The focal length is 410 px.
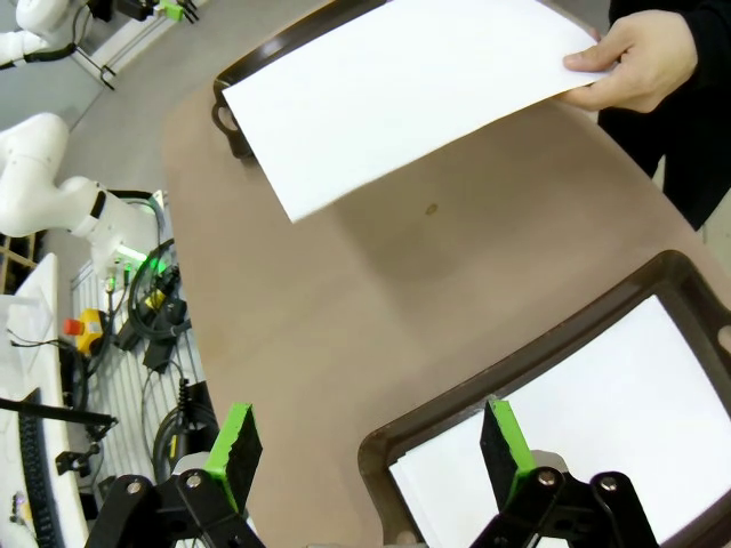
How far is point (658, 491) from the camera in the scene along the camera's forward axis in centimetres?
27.9

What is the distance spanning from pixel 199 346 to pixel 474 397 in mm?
366

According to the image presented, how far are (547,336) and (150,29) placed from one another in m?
4.533

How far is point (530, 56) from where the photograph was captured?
27.7 cm

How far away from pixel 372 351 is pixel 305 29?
0.641 metres

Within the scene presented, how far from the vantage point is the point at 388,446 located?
38.2 centimetres

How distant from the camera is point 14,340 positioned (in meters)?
0.877

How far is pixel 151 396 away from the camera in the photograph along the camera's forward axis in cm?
70.8

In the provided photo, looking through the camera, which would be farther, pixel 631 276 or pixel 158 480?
pixel 158 480

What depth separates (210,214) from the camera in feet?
1.991

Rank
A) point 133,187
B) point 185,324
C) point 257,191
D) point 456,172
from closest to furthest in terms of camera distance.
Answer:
1. point 456,172
2. point 257,191
3. point 185,324
4. point 133,187

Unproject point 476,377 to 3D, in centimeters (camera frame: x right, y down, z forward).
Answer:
(10.0, 8.3, 36.5)

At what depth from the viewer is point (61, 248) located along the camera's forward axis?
7.800 ft

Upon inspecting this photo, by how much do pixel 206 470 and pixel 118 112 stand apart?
12.524 ft

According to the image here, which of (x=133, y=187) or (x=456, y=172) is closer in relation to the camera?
(x=456, y=172)

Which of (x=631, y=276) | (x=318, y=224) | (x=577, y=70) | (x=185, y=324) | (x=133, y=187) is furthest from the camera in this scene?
(x=133, y=187)

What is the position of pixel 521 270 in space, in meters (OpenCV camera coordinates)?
(0.160, -0.018, 0.409)

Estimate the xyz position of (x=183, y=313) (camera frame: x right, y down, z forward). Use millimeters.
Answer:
(-349, 49, 728)

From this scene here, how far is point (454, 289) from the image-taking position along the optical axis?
0.429 meters

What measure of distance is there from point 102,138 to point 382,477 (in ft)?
11.875

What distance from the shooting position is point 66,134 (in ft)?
2.001

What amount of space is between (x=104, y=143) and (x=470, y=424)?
353.1cm

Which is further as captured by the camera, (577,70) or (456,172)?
(456,172)
